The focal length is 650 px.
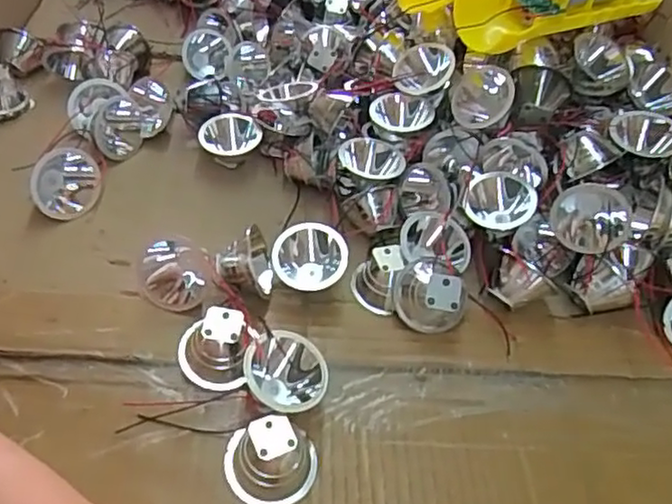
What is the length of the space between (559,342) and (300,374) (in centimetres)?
15.5

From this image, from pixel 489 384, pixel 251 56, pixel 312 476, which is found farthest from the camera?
pixel 251 56

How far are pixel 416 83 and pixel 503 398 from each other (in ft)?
0.685

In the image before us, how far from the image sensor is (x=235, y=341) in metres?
0.337

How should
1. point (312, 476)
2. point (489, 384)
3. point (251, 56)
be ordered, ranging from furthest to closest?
point (251, 56) > point (489, 384) > point (312, 476)

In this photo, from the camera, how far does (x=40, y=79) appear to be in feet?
1.580

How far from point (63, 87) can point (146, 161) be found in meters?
0.110

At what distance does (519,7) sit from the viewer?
38.5cm

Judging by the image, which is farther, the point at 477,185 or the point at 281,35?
the point at 281,35

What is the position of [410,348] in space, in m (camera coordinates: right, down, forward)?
(0.041, 0.053, 0.374)

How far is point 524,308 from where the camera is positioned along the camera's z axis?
15.56 inches

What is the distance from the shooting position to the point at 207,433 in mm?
333

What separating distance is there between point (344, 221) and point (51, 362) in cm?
18.5

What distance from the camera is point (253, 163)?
1.503 ft

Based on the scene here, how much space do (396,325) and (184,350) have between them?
4.72 inches

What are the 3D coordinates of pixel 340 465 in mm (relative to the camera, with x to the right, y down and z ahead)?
(2, 104, 334)

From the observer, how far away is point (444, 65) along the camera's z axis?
1.389 feet

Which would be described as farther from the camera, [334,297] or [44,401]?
[334,297]

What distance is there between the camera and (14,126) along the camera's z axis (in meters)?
0.437

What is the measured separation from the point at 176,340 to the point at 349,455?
108mm

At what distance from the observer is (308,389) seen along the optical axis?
336 mm

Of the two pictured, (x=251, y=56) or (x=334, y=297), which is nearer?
(x=334, y=297)

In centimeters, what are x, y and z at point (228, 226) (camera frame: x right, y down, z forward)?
(-7.1, -1.8, 42.0)
